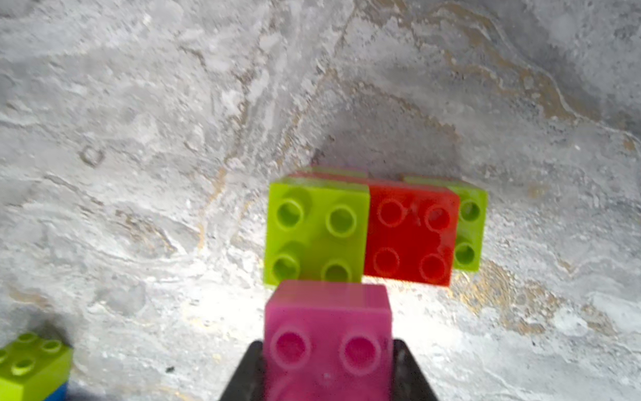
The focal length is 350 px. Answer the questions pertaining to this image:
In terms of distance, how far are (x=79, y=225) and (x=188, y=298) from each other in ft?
0.244

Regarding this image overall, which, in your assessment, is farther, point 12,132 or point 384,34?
point 12,132

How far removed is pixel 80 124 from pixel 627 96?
0.285m

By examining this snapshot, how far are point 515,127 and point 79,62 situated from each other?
0.235 m

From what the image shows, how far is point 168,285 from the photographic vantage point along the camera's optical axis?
8.04 inches

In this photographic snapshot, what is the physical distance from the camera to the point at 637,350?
0.176 m

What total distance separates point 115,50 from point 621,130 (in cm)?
26.2

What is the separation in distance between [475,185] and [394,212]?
70mm

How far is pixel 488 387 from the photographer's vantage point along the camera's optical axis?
0.619 feet

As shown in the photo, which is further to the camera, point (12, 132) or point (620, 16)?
point (12, 132)

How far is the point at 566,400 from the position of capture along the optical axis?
0.184m

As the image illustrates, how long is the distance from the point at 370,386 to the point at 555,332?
0.477 feet

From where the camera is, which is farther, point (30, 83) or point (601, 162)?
point (30, 83)

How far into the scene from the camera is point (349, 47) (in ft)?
0.562

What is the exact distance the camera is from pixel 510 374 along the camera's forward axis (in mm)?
186

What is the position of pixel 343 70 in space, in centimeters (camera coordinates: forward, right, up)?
(17.3, 1.2, 6.3)

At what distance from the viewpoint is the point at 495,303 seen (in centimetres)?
18.2

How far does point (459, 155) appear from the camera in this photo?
0.172 m

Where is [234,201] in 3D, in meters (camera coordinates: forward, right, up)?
(0.192, -0.047, 0.000)

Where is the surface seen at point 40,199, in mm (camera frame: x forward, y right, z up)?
(206, -161, 1)

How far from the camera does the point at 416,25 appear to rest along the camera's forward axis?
16.5 centimetres
